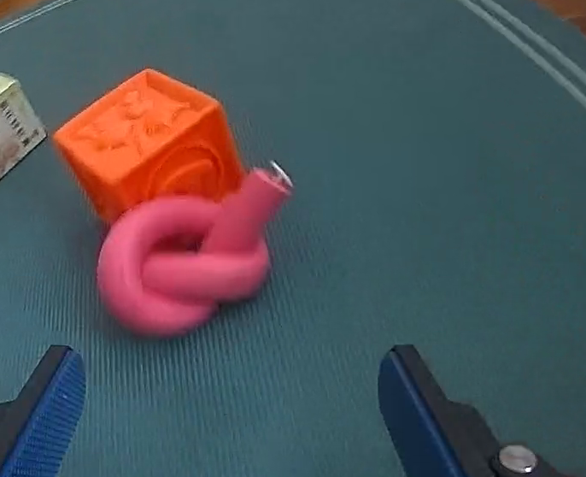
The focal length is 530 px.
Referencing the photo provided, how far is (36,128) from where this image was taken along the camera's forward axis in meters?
0.284

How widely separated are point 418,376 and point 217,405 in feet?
0.303

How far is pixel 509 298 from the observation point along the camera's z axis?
178 mm

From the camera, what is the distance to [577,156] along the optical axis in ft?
0.696

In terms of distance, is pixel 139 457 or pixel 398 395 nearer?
pixel 398 395

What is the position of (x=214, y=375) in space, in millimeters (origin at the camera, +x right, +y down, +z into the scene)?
(-27, 48, 179)

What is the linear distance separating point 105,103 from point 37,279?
0.088 meters

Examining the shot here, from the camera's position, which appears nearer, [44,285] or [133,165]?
[133,165]

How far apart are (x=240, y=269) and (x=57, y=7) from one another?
410mm

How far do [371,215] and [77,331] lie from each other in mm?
129

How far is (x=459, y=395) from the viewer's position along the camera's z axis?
0.159m

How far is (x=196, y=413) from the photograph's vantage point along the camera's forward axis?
0.559 ft

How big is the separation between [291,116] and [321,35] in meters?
0.081

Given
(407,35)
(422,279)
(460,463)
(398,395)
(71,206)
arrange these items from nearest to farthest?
(460,463) → (398,395) → (422,279) → (71,206) → (407,35)

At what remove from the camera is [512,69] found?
0.257 m

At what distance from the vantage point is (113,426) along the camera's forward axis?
171 mm

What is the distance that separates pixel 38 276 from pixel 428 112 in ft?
0.661

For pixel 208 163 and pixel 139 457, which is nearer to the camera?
pixel 139 457

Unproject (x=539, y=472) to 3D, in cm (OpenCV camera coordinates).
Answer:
(4.1, 3.7, 7.2)

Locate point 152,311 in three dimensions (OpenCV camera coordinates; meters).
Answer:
(-0.047, 0.025, 0.172)

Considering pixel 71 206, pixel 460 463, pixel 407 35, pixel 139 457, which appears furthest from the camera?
pixel 407 35

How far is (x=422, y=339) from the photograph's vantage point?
0.572 feet

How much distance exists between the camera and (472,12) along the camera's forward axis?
11.78 inches
